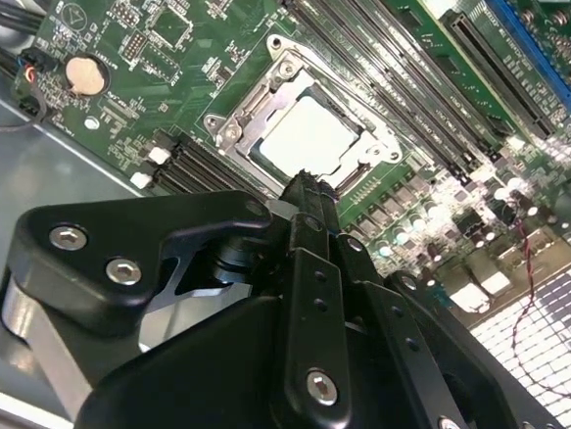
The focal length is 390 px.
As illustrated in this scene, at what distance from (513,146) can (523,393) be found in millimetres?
164

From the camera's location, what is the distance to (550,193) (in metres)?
0.247

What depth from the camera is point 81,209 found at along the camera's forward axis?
77 millimetres

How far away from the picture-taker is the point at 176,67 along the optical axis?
20.8cm

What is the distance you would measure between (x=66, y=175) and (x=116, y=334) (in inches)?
6.74

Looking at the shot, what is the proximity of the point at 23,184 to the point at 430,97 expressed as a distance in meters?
0.215

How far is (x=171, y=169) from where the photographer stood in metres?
0.234

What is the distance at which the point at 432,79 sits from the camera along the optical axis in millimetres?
209

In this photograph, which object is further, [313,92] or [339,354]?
[313,92]

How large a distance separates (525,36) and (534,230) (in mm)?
118

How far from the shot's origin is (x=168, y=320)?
7.49 inches

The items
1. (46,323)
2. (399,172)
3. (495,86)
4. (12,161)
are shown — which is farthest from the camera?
(399,172)

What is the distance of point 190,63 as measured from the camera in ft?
0.678

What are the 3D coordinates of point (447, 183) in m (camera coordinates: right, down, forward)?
(0.101, -0.019, 0.244)

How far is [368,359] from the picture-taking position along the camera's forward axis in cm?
8.2

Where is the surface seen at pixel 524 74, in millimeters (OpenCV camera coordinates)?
(130, -76, 211)

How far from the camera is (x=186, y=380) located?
0.060 m

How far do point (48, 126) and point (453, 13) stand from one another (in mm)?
228

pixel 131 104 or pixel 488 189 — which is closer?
pixel 131 104

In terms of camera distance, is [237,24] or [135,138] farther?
[135,138]

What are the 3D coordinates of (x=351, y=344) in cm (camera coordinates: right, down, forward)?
(1.4, 2.9, 8.5)

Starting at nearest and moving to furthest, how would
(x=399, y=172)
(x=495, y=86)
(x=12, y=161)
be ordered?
(x=12, y=161)
(x=495, y=86)
(x=399, y=172)

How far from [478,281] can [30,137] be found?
281 millimetres
